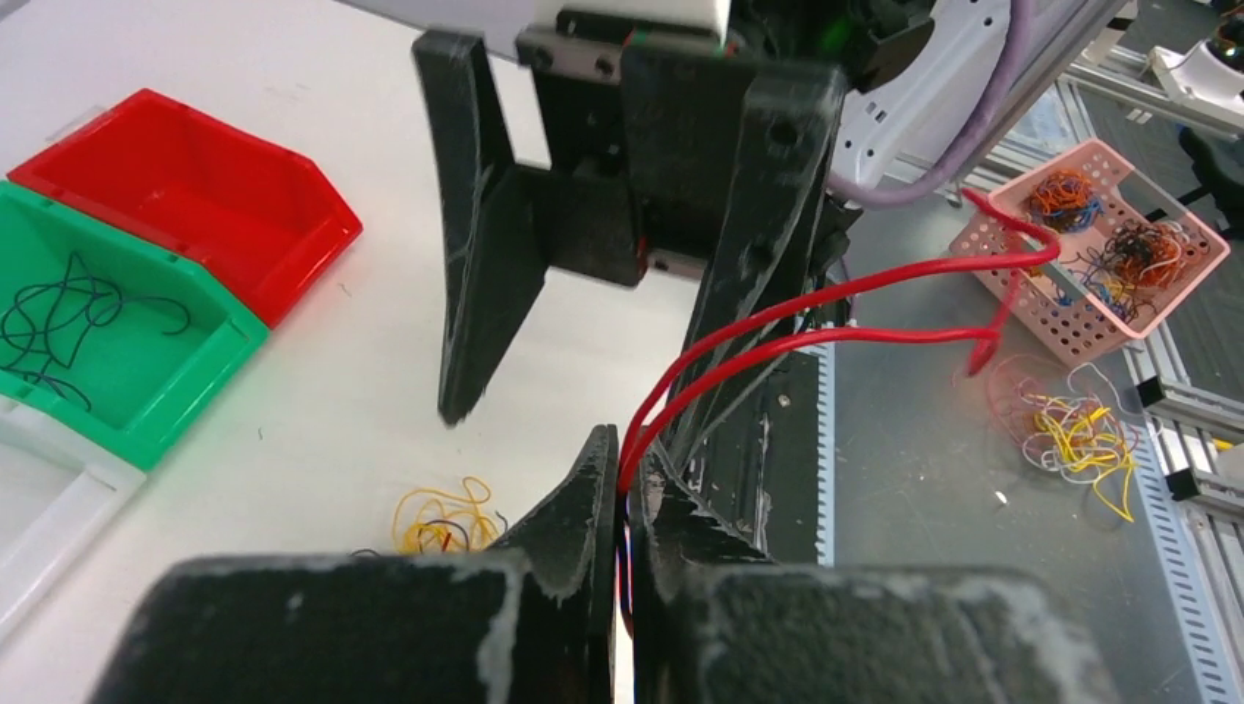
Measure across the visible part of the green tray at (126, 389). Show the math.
Real span: about 12.2 cm
Opposite edges: (50, 414), (143, 242)
Span in pixels = sqrt((143 - 50)^2 + (414 - 242)^2) = 196 px
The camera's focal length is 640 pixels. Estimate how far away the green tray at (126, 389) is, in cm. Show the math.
Distance = focal length * real span / span in pixels = 640 * 12.2 / 196 = 39.8 cm
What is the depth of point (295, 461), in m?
0.442
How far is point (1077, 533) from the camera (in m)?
0.584
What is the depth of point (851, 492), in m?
0.545
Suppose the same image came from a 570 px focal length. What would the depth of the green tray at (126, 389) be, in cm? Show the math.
Distance = focal length * real span / span in pixels = 570 * 12.2 / 196 = 35.5 cm
